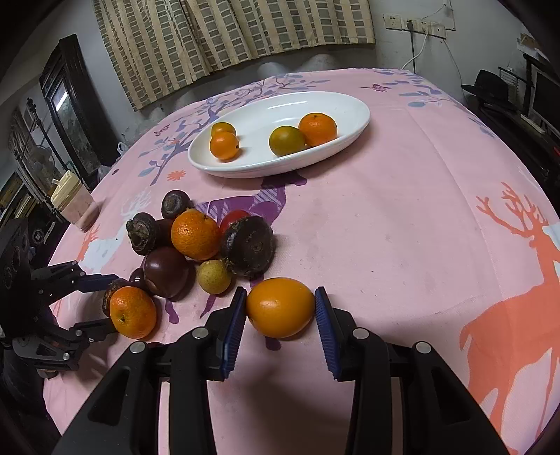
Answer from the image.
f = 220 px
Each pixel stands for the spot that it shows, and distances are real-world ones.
Question: Could you work out the distance between the spot at (213, 90) and the spot at (420, 254)?
Answer: 1276mm

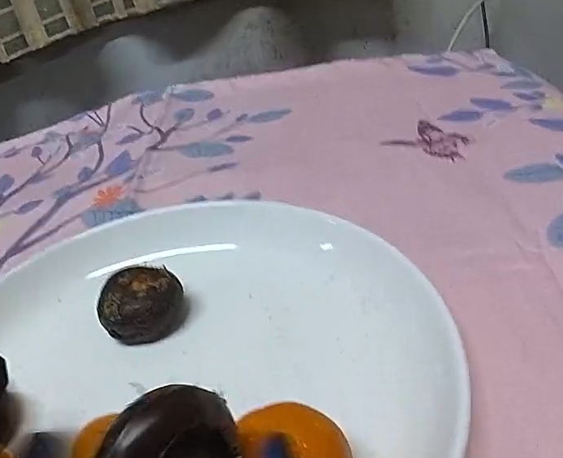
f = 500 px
Question: Could you work out the distance between the spot at (444, 109) and the spot at (175, 142)?
Answer: 249mm

